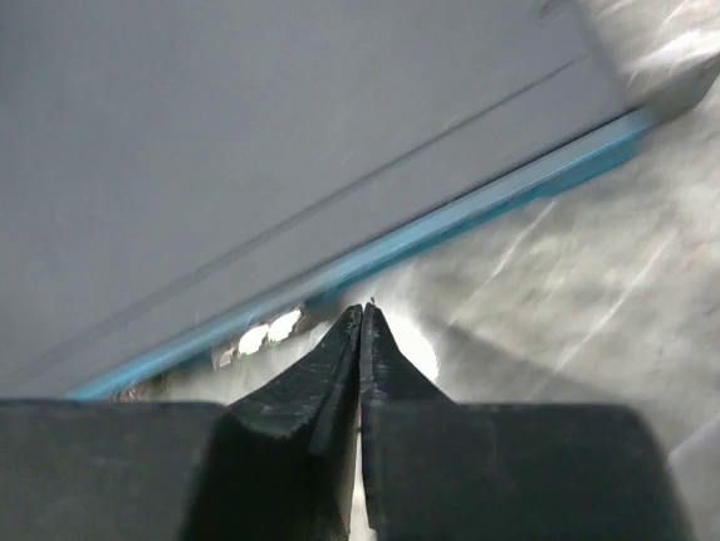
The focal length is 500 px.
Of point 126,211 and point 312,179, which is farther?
point 126,211

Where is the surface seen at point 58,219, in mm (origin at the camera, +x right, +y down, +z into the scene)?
(-113, -19, 187)

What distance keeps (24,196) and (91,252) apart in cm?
4.4

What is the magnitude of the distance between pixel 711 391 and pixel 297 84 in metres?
0.145

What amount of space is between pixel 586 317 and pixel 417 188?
69mm

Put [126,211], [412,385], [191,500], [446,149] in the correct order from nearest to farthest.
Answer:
[191,500] → [412,385] → [446,149] → [126,211]

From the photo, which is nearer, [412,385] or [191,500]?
[191,500]

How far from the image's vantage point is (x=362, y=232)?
0.132m

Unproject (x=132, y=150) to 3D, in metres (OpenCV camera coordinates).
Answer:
(-0.077, -0.041, 0.169)

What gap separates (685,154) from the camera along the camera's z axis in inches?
5.30

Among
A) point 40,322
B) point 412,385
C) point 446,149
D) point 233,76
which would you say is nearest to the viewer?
point 412,385

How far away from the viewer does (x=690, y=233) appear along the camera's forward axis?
135 mm

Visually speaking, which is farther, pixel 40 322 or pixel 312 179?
pixel 40 322

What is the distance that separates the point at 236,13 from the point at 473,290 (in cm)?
11.3

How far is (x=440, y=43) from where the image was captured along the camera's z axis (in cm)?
12.0

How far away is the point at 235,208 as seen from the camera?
150 millimetres

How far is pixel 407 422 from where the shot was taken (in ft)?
0.110

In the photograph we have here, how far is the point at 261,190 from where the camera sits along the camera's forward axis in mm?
146

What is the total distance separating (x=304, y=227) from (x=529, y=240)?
0.071 metres

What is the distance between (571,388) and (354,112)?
105 millimetres

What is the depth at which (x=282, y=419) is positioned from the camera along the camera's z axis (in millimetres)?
71

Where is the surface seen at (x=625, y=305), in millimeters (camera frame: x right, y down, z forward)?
(79, 10, 143)

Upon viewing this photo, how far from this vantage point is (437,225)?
123 mm
